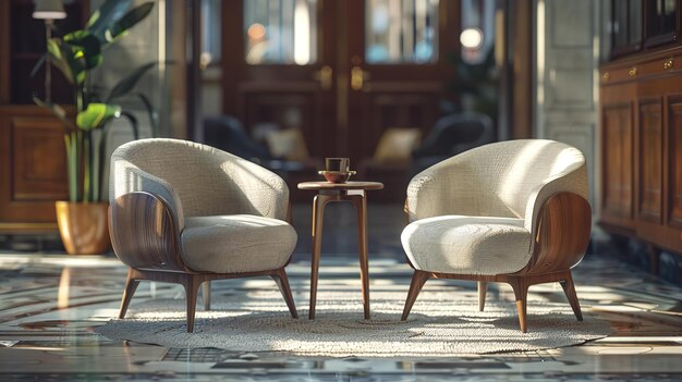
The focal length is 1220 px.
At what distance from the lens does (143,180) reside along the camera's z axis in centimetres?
440

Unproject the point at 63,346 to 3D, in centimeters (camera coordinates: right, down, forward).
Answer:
(-92, 52, 403)

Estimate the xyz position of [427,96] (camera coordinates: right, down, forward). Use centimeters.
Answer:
(84, -92, 1180)

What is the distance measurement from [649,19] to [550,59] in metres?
1.25

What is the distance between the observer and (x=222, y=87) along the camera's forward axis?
38.7 ft

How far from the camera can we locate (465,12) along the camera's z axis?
39.4 feet

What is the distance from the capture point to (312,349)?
3.93 m

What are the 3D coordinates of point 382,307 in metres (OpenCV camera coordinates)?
(0.17, 0.47, 4.92)

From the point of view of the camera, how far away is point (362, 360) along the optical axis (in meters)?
3.76

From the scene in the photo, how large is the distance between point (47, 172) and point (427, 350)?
162 inches

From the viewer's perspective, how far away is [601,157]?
22.8ft

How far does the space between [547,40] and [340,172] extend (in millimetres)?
3161

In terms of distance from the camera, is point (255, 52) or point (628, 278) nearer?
point (628, 278)

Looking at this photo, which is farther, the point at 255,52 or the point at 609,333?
the point at 255,52

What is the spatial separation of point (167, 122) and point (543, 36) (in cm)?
234

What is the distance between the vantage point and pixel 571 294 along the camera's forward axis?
14.9 ft

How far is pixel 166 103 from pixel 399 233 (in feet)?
6.72

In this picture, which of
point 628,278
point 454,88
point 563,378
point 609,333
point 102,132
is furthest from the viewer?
point 454,88

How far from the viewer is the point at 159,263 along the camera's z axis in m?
4.36

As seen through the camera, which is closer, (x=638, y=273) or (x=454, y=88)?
(x=638, y=273)

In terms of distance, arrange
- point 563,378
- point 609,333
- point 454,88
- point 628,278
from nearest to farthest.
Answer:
point 563,378, point 609,333, point 628,278, point 454,88

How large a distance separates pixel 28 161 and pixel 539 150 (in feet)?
12.2

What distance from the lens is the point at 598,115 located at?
7.14 m
